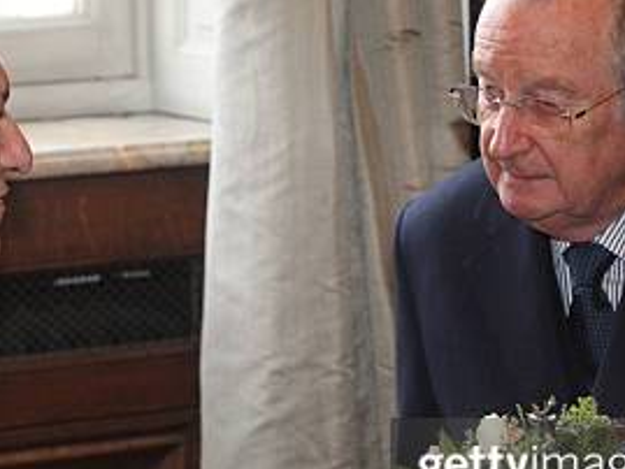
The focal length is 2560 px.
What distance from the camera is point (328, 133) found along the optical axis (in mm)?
3902

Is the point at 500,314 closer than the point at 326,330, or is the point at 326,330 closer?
the point at 500,314

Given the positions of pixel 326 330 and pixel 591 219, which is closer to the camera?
pixel 591 219

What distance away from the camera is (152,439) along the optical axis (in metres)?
4.34

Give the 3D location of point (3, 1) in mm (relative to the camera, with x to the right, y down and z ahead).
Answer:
(-550, -415, 4567)

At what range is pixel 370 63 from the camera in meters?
3.99

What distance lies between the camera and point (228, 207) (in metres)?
3.96

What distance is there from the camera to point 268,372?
3.93 m

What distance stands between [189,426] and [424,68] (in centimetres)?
78

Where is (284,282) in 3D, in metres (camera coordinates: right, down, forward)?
(-0.04, 0.07, 3.92)

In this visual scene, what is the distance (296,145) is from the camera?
3896mm

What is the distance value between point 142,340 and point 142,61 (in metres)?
0.60

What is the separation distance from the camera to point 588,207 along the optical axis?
318 cm

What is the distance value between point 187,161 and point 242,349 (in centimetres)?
44

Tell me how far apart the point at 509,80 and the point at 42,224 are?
1.22 m

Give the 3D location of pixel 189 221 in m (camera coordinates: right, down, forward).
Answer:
(-0.21, -0.02, 4.30)

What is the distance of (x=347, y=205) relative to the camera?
3957mm

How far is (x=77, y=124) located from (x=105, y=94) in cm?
13

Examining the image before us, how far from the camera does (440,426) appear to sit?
3.25 metres

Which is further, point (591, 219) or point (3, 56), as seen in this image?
point (3, 56)

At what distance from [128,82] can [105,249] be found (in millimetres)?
531
